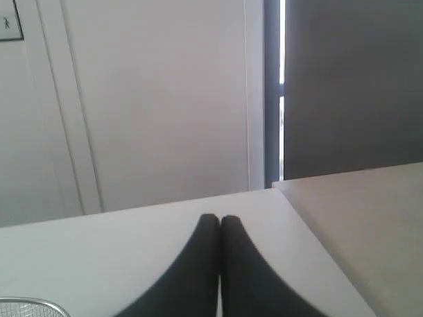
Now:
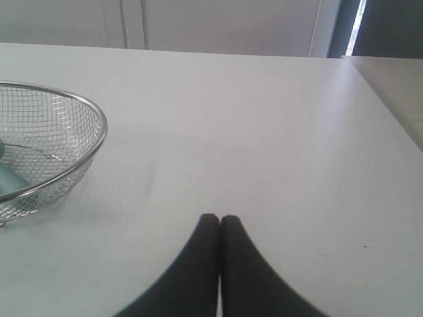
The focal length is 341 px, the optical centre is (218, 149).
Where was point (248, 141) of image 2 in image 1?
hidden
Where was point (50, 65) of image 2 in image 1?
[11, 253]
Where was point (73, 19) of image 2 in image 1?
[28, 188]
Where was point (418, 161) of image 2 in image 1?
[348, 287]
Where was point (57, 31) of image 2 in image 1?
[12, 202]
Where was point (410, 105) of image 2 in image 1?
[334, 225]
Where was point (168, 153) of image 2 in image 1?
out of view
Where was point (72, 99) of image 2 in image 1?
[40, 305]
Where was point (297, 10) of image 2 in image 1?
[229, 145]
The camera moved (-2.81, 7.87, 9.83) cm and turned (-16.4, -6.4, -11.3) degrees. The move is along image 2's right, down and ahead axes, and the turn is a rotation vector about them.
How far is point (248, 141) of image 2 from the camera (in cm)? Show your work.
Match in image 1: hidden, so can't triangulate
Depth ≈ 44.4 cm
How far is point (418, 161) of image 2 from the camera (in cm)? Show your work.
Match in image 1: (348, 287)
Lens distortion: small
Corrected for the turn = (348, 287) rotated by (16.4, 6.4, 11.3) degrees = (361, 212)
Disparity in x = 361 − 418 = -57 px
Pixels from centre = 361 − 218 = 143 px
Depth = (focal length × move right − pixels from centre × move ahead) ÷ disparity = (341 × (-2.81) − 143 × 9.83) ÷ (-57) = (-958.21 − 1405.69) ÷ (-57) = -2363.9 ÷ (-57) = 41.5 cm
